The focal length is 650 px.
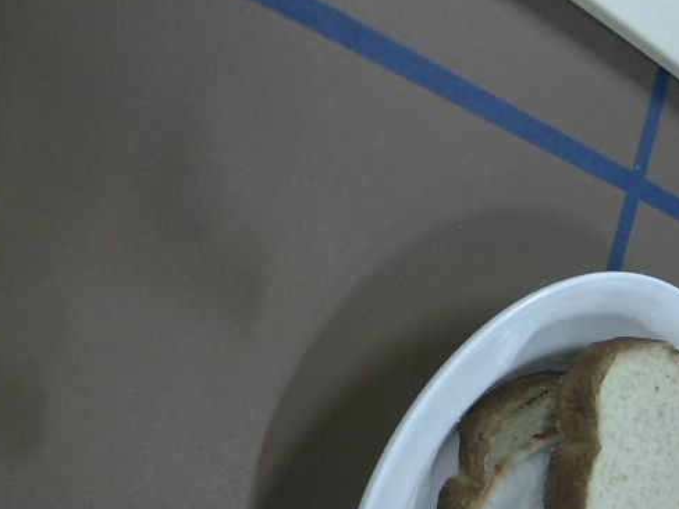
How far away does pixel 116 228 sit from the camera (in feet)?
0.585

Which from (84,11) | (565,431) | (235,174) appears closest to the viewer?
(84,11)

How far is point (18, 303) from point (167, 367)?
44mm

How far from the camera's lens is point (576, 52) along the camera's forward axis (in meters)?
0.262

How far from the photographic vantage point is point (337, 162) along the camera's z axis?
21.1 cm

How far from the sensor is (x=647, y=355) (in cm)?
23.9

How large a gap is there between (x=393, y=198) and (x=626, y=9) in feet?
0.452

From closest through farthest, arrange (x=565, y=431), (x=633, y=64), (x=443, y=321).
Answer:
1. (x=565, y=431)
2. (x=443, y=321)
3. (x=633, y=64)

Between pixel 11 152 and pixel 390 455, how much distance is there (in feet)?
0.434

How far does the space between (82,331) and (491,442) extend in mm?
141

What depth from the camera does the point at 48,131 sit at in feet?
0.549

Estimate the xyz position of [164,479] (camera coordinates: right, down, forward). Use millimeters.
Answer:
(-52, 67, 193)

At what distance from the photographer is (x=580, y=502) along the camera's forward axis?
0.208 m

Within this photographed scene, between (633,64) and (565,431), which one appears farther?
(633,64)

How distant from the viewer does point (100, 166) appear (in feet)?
0.573

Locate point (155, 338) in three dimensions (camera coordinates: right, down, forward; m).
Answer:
(-0.053, 0.024, 0.187)

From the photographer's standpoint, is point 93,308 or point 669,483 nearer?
point 93,308

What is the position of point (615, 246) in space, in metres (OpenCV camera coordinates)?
(0.123, -0.003, 0.287)

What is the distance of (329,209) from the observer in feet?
0.694

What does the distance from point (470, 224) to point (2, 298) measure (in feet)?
0.517

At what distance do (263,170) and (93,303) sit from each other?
63mm

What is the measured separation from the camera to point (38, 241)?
169 mm

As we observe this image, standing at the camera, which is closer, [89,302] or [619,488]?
[89,302]
